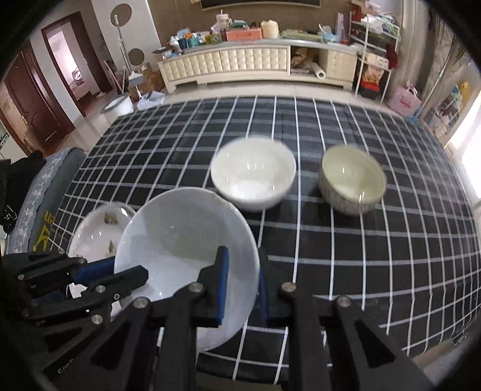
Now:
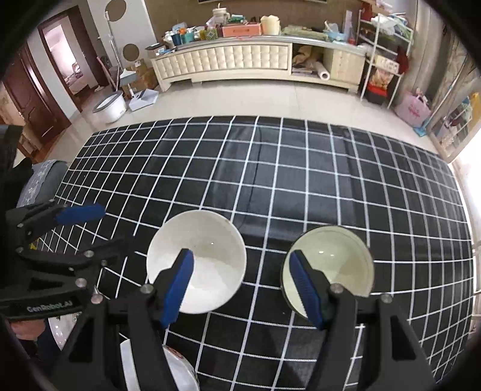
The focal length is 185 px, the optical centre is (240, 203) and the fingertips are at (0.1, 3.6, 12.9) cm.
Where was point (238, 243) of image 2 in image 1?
[287, 162]
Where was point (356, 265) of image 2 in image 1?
[371, 178]
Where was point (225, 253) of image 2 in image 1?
[275, 173]
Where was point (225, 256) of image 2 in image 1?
[275, 176]
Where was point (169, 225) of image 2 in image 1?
[226, 153]
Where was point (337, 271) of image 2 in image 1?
[357, 185]
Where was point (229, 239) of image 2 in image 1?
[278, 161]
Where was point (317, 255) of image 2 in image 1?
[341, 173]
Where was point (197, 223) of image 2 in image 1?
[250, 150]
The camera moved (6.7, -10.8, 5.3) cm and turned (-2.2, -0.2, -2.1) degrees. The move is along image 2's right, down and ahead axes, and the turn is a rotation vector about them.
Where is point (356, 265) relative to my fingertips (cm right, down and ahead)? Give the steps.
Same point in image 1: (371, 178)
Lens distortion: too large to triangulate
Depth by eye ~ 16.5 cm
Right of the camera ~ 12.7 cm
Down from the camera ~ 6.8 cm
From the fingertips = (right, down, depth) - fingertips = (12.7, 6.8, 16.5) - (0.1, 3.6, 12.9) = (12.6, 3.2, 3.6) cm
Between the fingers? no
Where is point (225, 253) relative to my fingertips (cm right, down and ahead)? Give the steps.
Same point in image 1: (275, 173)
Lens distortion: small
Without the rotation = (275, 173) rotated by (2.2, 0.2, 2.1) degrees = (277, 167)
Parallax in y = 167 - 253 = -86 px
Pixels from centre = 167 - 203 = -36 px
Depth = (focal length * move down - pixels from centre * move ahead) / parallax = (185 * (-10.8) - (-36) * 5.3) / (-86) = (-1998 - (-190.8)) / (-86) = -1807.2 / (-86) = 21.0 cm
Right of the camera ~ -1.8 cm
Down from the camera ~ 5.9 cm
From the fingertips = (right, down, depth) - fingertips = (-1.8, 5.9, 21.0) - (0.1, 3.6, 12.9) = (-1.9, 2.3, 8.1) cm
Between the fingers? no
